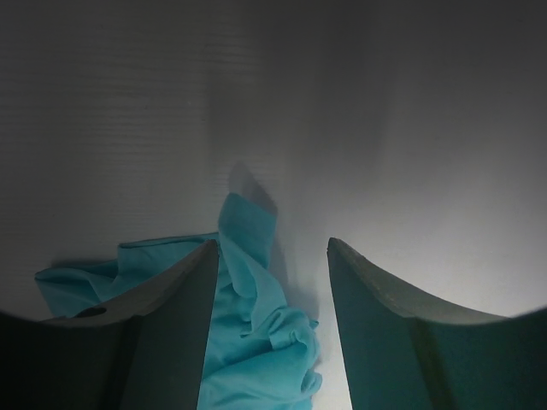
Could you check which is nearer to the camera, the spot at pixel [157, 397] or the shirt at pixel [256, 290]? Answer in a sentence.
Of the spot at pixel [157, 397] and the shirt at pixel [256, 290], nearest the camera position is the spot at pixel [157, 397].
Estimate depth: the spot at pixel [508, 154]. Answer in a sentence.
By my estimate, the spot at pixel [508, 154] is 219 millimeters from the camera.
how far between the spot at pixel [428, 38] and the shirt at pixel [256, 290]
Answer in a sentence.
The spot at pixel [428, 38] and the shirt at pixel [256, 290] are 181 millimeters apart.
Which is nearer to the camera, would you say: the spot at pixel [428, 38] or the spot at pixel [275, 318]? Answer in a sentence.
Between the spot at pixel [428, 38] and the spot at pixel [275, 318], the one that comes first in depth is the spot at pixel [428, 38].
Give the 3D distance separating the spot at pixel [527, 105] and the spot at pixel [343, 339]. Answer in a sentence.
The segment joining the spot at pixel [527, 105] and the spot at pixel [343, 339] has a length of 192 millimeters.
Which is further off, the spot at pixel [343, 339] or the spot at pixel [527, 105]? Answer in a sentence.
Seen from the camera, of the spot at pixel [343, 339] and the spot at pixel [527, 105] the further one is the spot at pixel [527, 105].
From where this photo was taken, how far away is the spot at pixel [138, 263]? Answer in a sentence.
Seen from the camera, the spot at pixel [138, 263] lies at a depth of 238 millimeters.
